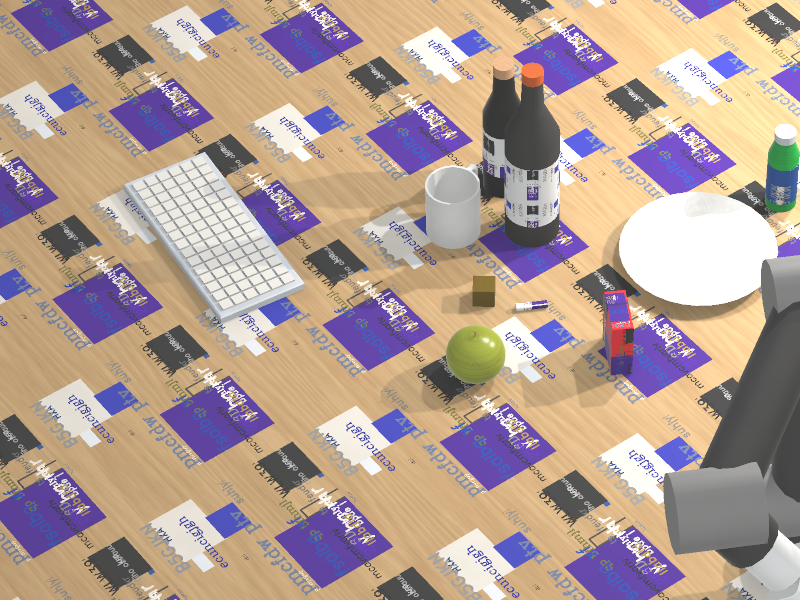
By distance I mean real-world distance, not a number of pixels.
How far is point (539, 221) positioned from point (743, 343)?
1.095 ft

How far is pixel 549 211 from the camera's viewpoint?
488.2 centimetres

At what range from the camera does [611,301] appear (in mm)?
4725

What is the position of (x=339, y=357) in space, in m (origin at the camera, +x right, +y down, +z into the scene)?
(-0.082, 0.078, 4.790)

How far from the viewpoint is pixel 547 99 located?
5.13 meters

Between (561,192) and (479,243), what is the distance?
0.15 m

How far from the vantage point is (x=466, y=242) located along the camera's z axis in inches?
193.75

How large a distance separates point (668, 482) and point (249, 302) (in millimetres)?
976

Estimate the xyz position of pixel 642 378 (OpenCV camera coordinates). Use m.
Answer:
(0.325, 0.105, 4.750)

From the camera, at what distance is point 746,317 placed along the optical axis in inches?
189.83

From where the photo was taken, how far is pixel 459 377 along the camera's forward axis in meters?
4.72

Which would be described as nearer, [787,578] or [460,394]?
[787,578]

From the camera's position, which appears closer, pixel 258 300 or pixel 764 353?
pixel 764 353

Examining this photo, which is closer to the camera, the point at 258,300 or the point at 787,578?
the point at 787,578

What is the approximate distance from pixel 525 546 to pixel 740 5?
1083mm

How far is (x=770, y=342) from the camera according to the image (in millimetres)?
4135

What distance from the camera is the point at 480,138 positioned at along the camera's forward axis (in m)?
5.07
